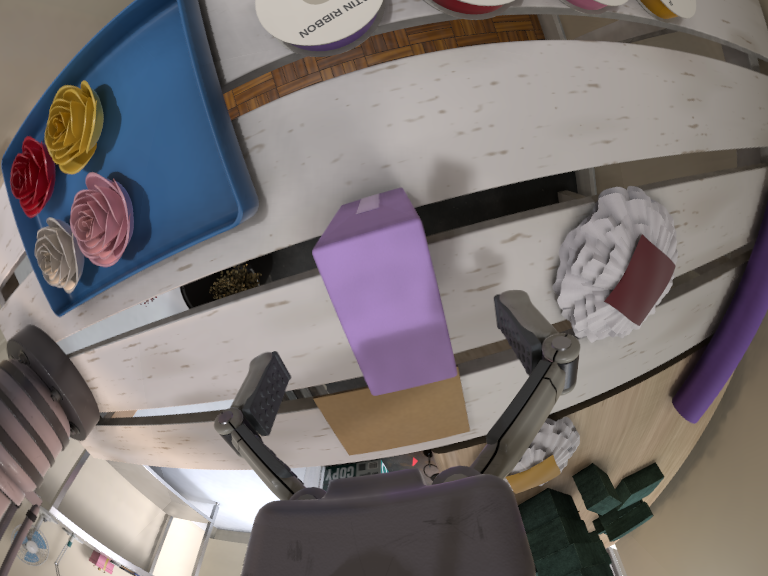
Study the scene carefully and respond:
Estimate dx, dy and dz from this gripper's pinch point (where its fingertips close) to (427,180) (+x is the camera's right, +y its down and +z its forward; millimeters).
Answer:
(29, -94, 77)

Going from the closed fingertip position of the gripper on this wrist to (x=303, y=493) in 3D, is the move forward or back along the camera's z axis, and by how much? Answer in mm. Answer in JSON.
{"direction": "back", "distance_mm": 66}

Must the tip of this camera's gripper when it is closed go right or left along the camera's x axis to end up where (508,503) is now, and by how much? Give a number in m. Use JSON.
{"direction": "right", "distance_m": 0.021}

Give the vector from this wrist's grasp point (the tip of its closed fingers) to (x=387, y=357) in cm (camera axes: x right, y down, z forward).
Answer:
(0.1, 1.1, 1.6)

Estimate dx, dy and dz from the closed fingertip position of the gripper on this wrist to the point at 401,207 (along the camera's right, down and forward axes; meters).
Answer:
(0.008, -0.058, 0.016)

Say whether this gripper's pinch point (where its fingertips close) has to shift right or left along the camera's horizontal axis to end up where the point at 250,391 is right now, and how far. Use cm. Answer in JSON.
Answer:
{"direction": "left", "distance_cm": 5.0}

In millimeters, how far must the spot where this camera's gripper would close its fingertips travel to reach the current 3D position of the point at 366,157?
129

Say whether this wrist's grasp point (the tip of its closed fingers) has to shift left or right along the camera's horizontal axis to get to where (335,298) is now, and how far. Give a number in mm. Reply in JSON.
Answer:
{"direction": "left", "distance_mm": 21}

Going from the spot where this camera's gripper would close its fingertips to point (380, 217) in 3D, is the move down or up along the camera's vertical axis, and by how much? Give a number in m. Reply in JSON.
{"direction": "up", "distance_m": 0.051}

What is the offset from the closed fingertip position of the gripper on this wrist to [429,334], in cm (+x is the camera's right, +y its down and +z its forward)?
(2.0, 0.0, 1.0)

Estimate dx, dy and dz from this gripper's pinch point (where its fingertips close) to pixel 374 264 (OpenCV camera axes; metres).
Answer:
(-0.004, -0.030, -0.004)

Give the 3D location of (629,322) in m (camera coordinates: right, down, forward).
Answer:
(0.216, 0.030, 0.217)

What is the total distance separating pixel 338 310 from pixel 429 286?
0.040m

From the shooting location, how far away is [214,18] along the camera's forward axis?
145 mm

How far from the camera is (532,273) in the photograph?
0.235 m

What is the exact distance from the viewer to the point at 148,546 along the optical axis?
1.381 m

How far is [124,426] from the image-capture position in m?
0.334

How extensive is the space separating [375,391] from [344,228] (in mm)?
81

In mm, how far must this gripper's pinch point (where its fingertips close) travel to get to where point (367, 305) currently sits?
16
